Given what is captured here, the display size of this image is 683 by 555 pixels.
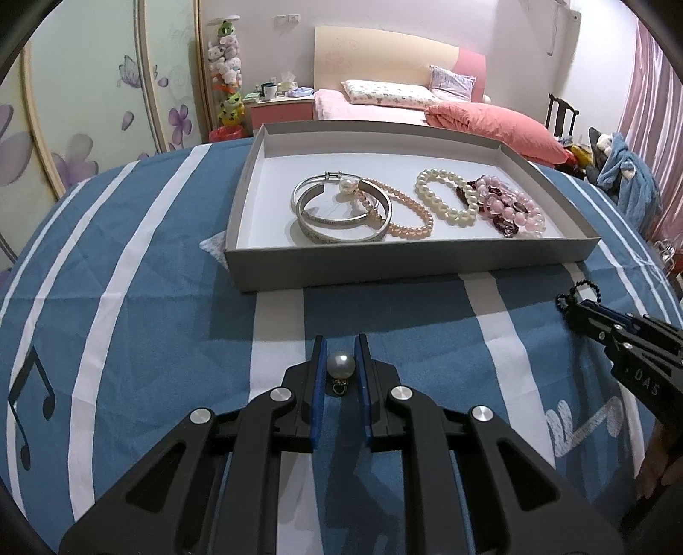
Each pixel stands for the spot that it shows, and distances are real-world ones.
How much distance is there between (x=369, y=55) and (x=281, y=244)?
2.080 meters

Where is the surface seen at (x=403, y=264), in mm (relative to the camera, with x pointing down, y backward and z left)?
(-7, -143, -35)

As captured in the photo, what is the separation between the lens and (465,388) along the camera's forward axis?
0.378 ft

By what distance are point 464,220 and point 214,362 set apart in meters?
0.207

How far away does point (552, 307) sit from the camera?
14.9cm

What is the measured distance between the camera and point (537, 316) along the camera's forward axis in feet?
0.473

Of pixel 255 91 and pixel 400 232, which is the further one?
pixel 255 91

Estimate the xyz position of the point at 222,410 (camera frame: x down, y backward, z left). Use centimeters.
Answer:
(6.2, -10.3, 5.5)

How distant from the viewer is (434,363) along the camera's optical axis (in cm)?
12.4

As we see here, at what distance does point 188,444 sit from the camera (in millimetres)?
51

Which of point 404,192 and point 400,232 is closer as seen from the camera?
point 400,232

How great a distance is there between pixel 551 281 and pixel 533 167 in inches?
6.87

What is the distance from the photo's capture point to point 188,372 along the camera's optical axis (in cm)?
11.2

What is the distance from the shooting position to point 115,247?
0.166 m

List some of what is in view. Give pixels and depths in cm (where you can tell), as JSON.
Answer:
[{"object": "pearl earring", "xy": [340, 366], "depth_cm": 11.0}, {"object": "pink pearl bracelet", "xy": [401, 209]}, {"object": "flowered wardrobe", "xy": [86, 107]}, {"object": "grey tray", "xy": [406, 265], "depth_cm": 14.5}, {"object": "pink quilt", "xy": [495, 122], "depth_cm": 89.2}, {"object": "nightstand", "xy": [282, 107], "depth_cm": 148.4}]

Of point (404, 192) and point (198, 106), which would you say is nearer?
point (404, 192)

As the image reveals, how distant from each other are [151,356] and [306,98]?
6.063 ft

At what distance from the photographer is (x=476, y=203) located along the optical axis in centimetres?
20.6
